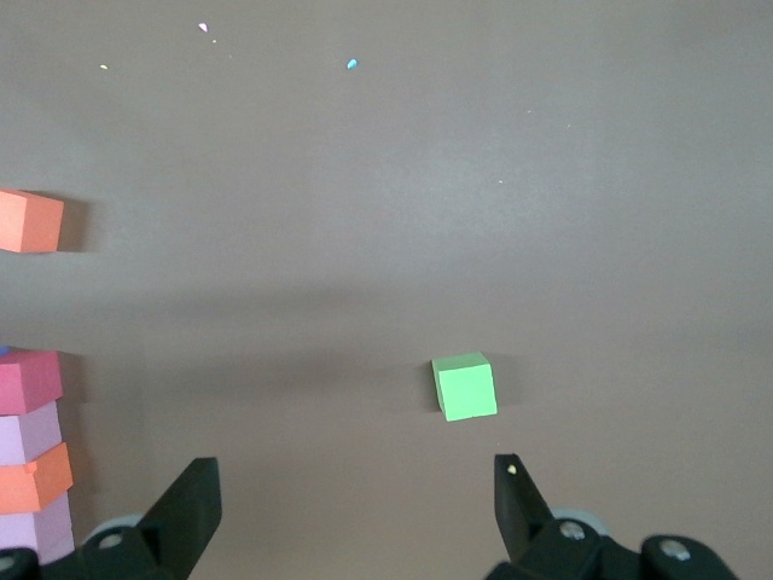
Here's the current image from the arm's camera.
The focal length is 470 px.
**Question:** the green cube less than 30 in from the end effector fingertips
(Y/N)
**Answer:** Y

